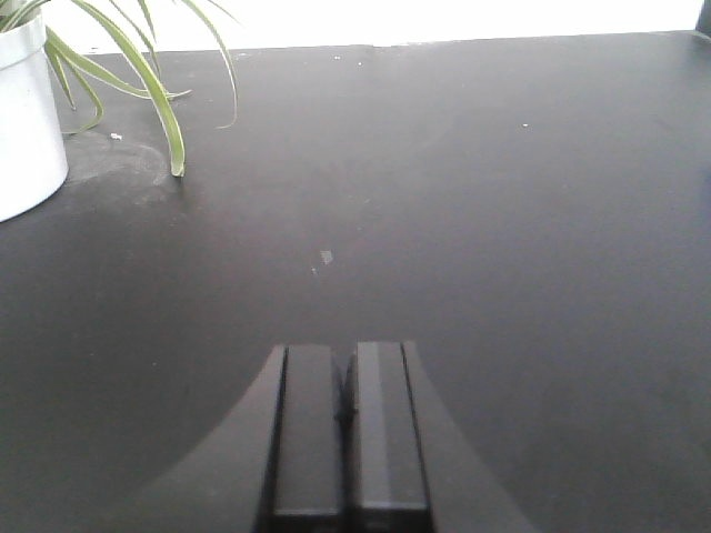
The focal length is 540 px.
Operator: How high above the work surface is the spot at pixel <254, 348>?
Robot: 0.000 m
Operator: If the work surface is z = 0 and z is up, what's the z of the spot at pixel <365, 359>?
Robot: 0.146 m
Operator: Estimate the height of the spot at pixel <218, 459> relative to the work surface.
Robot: 0.157 m
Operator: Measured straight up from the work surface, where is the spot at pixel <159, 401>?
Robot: 0.000 m
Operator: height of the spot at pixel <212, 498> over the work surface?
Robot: 0.161 m
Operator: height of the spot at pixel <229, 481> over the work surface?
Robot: 0.160 m
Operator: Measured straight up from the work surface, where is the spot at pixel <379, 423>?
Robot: 0.151 m
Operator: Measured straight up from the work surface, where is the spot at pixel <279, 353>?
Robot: 0.144 m
